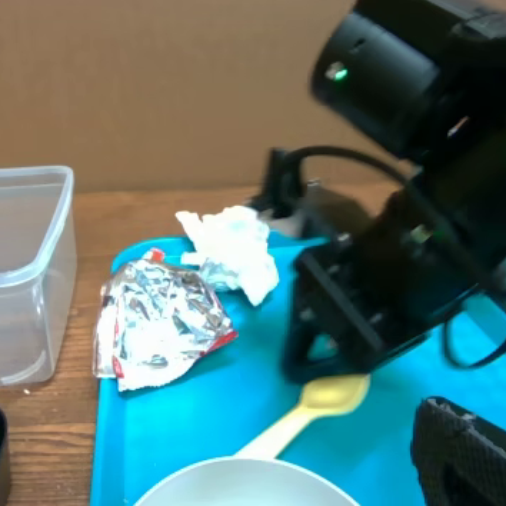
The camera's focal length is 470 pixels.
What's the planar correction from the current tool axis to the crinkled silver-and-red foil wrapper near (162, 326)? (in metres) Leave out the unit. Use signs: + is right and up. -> [-0.022, -0.113]
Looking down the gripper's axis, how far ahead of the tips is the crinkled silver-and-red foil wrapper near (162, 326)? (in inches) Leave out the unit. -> 7.5
